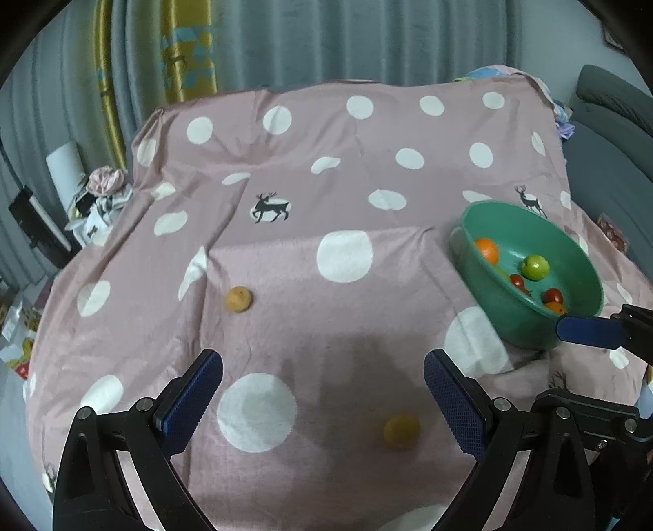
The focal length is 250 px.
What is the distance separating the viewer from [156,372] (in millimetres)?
176

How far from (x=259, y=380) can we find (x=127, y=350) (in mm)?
165

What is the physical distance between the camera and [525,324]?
16.8 centimetres

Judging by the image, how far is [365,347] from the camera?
22.2cm

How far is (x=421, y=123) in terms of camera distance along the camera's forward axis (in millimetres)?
511

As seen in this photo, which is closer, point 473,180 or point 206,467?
point 206,467

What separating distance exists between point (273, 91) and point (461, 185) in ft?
1.612

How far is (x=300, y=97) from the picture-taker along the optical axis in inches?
19.01

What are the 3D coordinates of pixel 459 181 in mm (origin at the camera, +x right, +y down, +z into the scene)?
(302, -217, 473)

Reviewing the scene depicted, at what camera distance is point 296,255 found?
28.9 cm

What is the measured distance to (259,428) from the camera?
170 mm

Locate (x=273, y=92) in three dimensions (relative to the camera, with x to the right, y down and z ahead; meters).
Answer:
(-0.119, -0.436, 0.464)

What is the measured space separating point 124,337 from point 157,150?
466 mm

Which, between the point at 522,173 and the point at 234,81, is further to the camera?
the point at 234,81

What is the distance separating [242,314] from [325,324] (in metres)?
0.089

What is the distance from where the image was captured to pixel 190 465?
0.431ft

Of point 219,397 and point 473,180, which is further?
point 473,180
